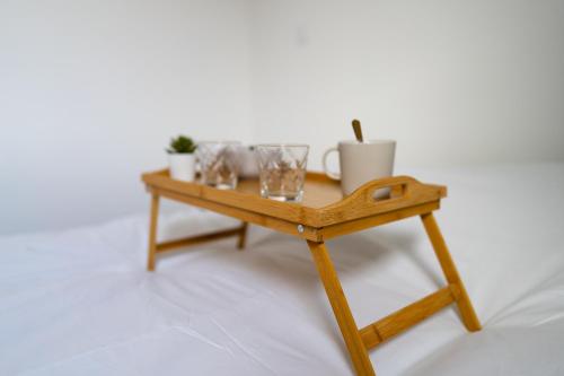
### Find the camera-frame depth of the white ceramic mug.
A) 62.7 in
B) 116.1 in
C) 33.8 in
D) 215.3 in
C)

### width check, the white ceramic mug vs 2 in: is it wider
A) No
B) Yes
B)

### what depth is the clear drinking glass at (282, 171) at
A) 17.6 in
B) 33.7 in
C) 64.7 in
B)

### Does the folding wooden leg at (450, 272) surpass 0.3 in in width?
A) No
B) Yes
B)

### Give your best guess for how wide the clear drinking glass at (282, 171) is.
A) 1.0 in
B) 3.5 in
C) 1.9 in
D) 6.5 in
B)

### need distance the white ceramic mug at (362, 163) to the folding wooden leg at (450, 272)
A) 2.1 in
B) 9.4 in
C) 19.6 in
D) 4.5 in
B)

